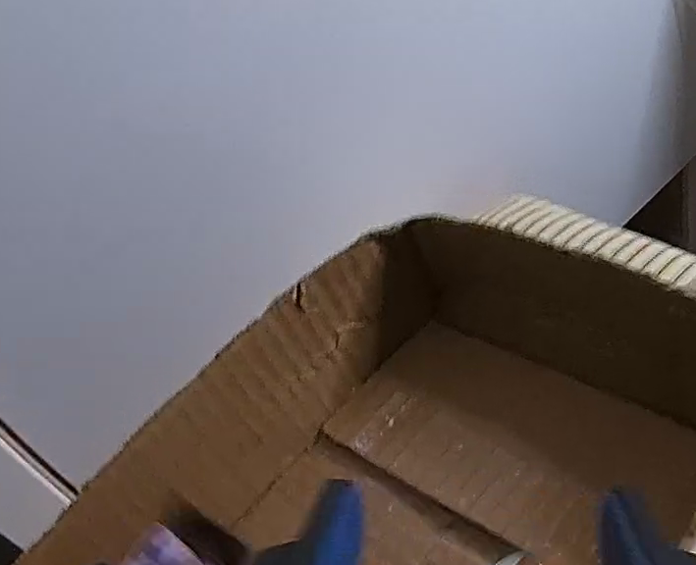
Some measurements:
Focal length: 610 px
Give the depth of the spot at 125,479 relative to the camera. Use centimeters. Its depth is about 21.0cm.
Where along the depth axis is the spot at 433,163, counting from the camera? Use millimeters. The depth is 351mm.
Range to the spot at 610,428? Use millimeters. Somewhere near 209mm.
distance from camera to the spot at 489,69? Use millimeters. 350mm or so.
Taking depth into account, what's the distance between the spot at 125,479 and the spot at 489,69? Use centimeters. approx 29.9cm
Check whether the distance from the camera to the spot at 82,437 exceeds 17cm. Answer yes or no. yes
